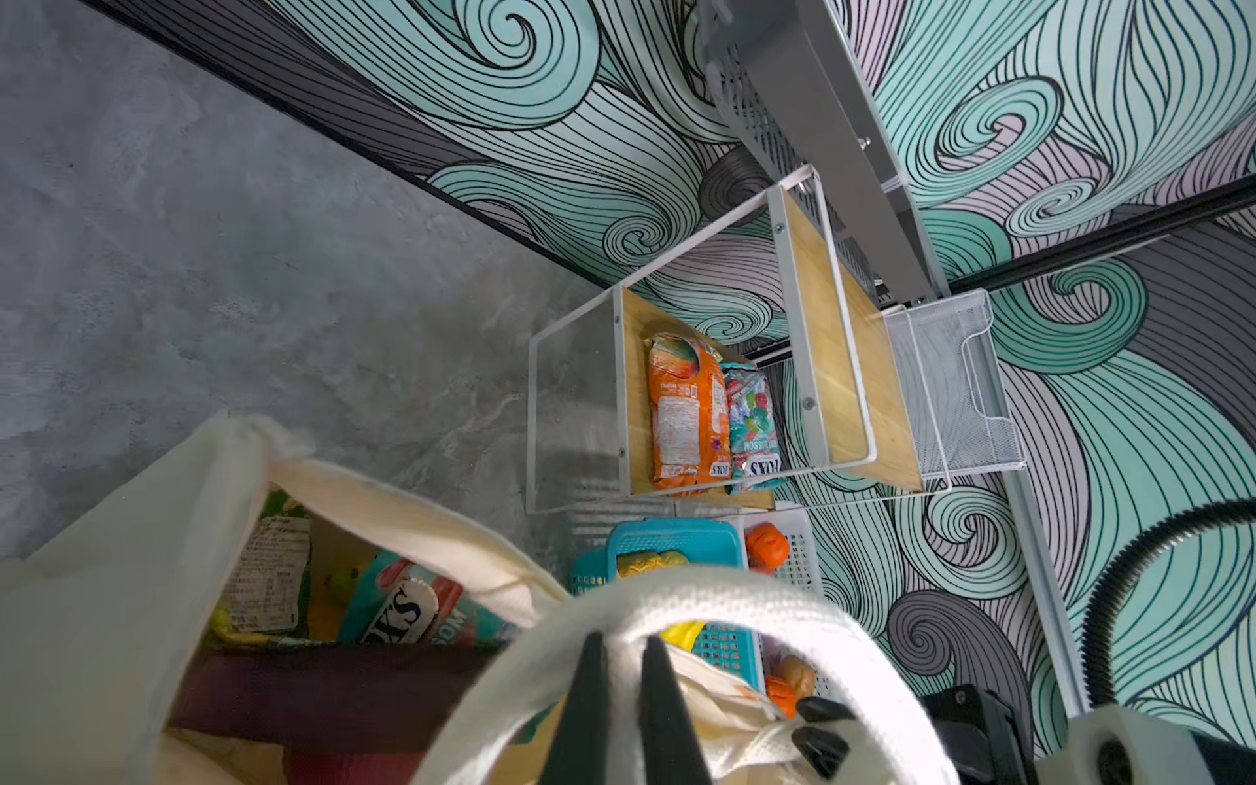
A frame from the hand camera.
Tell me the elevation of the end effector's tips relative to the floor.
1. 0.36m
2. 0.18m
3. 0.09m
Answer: 1. 0.36m
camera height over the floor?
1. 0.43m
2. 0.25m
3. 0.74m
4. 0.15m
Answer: 1. 0.43m
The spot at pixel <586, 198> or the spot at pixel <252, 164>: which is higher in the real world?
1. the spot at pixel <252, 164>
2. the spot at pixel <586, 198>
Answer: 2. the spot at pixel <586, 198>
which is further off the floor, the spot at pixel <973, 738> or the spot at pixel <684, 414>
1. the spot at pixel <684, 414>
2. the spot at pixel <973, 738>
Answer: 2. the spot at pixel <973, 738>
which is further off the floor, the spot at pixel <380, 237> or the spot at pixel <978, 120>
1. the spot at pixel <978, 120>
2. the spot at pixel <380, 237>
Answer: 1. the spot at pixel <978, 120>
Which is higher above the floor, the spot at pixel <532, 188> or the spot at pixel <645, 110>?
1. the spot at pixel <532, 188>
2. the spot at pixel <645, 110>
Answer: 2. the spot at pixel <645, 110>
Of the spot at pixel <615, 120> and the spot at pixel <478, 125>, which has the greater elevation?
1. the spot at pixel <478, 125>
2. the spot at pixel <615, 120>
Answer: 2. the spot at pixel <615, 120>
